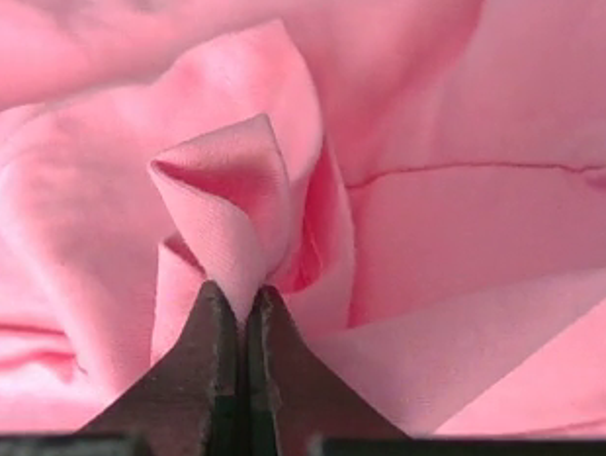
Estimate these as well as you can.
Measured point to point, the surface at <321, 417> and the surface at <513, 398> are 18.9cm apart.
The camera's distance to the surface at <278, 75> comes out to 23.3cm.
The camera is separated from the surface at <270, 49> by 23.2cm.
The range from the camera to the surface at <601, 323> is 24.6cm.
